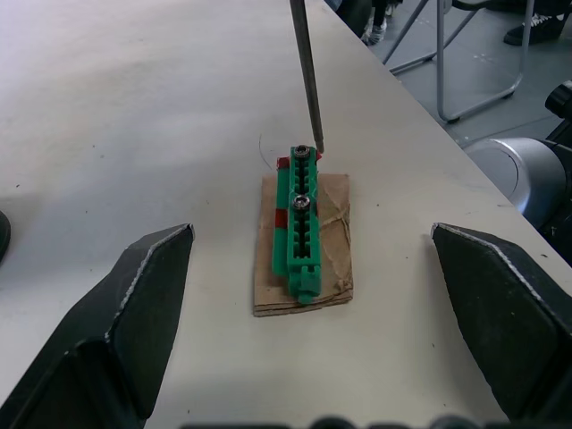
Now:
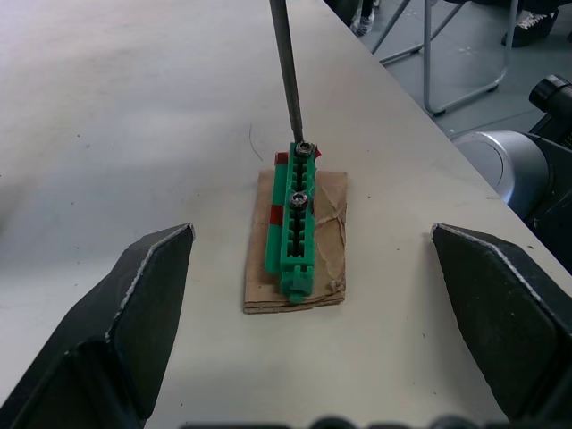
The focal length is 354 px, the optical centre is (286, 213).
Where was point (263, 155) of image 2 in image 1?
[271, 162]
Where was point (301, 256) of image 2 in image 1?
[308, 256]
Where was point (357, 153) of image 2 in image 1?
[364, 159]
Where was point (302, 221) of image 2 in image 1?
[307, 223]
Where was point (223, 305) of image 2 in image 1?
[231, 309]
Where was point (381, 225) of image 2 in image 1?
[388, 231]
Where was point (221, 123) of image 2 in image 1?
[231, 132]
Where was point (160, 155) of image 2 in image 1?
[171, 163]
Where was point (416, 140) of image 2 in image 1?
[424, 146]
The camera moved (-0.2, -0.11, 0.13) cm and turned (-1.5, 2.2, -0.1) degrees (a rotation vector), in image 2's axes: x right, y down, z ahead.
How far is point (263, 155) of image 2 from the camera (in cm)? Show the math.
Match in image 1: (271, 162)
Lens distortion: small
With the camera's turn undone = (271, 162) rotated by (1.5, -2.2, 0.1) degrees = (257, 152)
Shift in x = 257 − 263 = -6 px, too small to triangulate
Depth by eye ≈ 13.3 cm
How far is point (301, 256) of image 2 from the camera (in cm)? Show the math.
Match in image 1: (308, 256)
Lens distortion: small
With the camera's turn undone = (308, 256) rotated by (1.5, -2.2, 0.1) degrees = (294, 247)
Shift in y = 247 − 256 = -9 px, too small to triangulate
Depth by eye ≈ 9.5 cm
